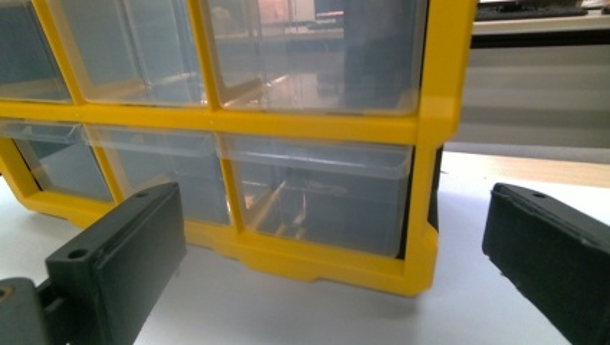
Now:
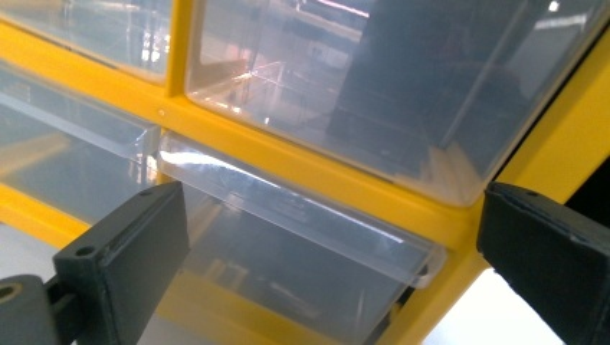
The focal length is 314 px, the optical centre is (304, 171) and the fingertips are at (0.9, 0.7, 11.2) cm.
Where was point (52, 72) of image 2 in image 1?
[150, 123]
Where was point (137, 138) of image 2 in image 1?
[202, 143]
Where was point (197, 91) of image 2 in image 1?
[228, 102]
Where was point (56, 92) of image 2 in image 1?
[156, 133]
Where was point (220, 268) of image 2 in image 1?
[284, 228]
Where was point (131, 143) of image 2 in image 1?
[201, 147]
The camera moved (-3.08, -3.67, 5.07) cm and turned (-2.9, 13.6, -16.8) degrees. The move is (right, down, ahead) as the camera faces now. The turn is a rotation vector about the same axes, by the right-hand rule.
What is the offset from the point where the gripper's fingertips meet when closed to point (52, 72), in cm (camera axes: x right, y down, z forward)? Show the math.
Same point in image 1: (150, 123)
Lens distortion: small
With the camera's turn undone = (150, 123) rotated by (2.9, -13.6, 16.8) degrees = (70, 35)
Disparity in y = 35 - 72 = -37 px
Pixels from centre = 35 - 171 = -136 px
Depth = (focal length * move down - pixels from centre * move ahead) / disparity = (314 * (-3.67) - (-136) * 5.07) / (-37) = (-1152.38 - (-689.52)) / (-37) = -462.86 / (-37) = 12.5 cm
Right of the camera ~ -10.2 cm
Down from the camera ~ -4.0 cm
From the fingertips = (right, down, depth) - fingertips = (-10.2, -4.0, 12.5) - (0.9, 0.7, 11.2) = (-11.1, -4.7, 1.3) cm
Between the fingers? no
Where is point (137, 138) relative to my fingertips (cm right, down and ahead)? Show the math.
Same point in image 1: (202, 143)
Lens distortion: small
With the camera's turn undone = (202, 143) rotated by (2.9, -13.6, 16.8) degrees = (128, 79)
Disparity in y = 79 - 138 = -59 px
Pixels from centre = 79 - 171 = -92 px
Depth = (focal length * move down - pixels from centre * move ahead) / disparity = (314 * (-3.67) - (-92) * 5.07) / (-59) = (-1152.38 - (-466.44)) / (-59) = -685.94 / (-59) = 11.6 cm
Right of the camera = (x - centre x) * depth / focal length = (137 - 304) * 11.6 / 314 = -6.2 cm
Down from the camera = (y - centre y) * depth / focal length = (138 - 171) * 11.6 / 314 = -1.2 cm
From the fingertips = (right, down, depth) - fingertips = (-6.2, -1.2, 11.6) - (0.9, 0.7, 11.2) = (-7.1, -1.9, 0.4) cm
Between the fingers? no
